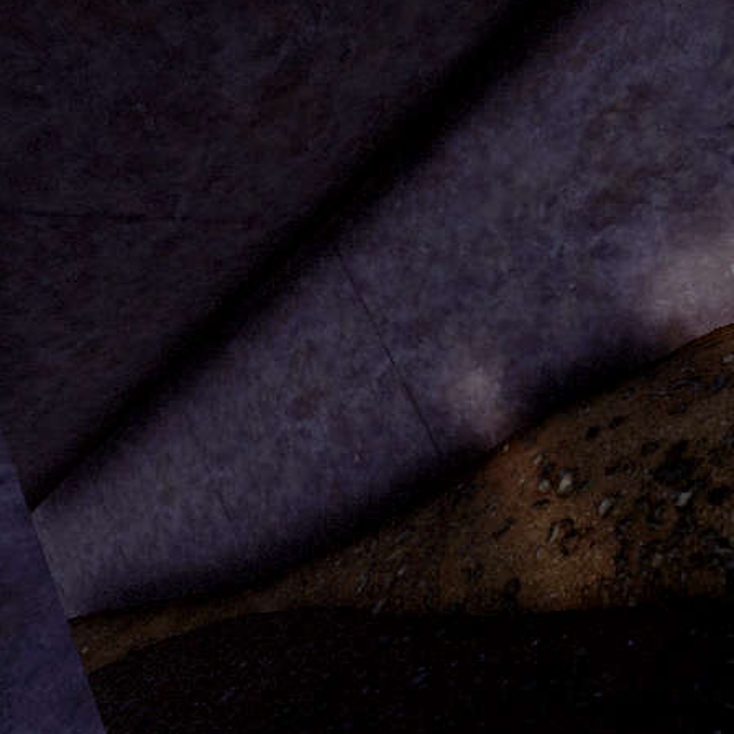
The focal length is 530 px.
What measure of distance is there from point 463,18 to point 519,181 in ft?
4.21

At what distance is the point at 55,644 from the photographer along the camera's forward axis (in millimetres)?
2390

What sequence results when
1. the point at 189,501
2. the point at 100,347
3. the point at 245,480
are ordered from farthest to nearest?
the point at 189,501, the point at 245,480, the point at 100,347

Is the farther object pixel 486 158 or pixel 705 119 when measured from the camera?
pixel 486 158

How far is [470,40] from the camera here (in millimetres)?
3913

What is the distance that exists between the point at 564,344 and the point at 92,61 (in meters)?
3.75

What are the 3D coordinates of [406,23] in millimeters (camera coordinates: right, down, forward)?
(264, -2308, 3449)

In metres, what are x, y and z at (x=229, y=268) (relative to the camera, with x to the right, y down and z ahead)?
(-1.50, -1.07, 5.65)

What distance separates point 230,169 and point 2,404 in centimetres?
443

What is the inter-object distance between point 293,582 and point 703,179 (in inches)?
223

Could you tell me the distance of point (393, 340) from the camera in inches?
214

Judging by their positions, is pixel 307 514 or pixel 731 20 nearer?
pixel 731 20

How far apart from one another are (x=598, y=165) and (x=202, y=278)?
3925 millimetres

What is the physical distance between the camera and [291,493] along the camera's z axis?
22.6 ft

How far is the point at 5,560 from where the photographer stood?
7.86 ft

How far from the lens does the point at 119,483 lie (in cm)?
999

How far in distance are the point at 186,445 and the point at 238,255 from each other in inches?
157

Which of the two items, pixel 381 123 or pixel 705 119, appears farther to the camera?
pixel 381 123

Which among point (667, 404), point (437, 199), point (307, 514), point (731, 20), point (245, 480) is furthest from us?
point (245, 480)

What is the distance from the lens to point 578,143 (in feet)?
13.1

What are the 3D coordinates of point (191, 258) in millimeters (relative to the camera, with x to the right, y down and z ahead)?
(-1712, -1059, 5079)

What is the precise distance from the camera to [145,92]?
301 cm

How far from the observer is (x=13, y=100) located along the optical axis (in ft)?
8.81
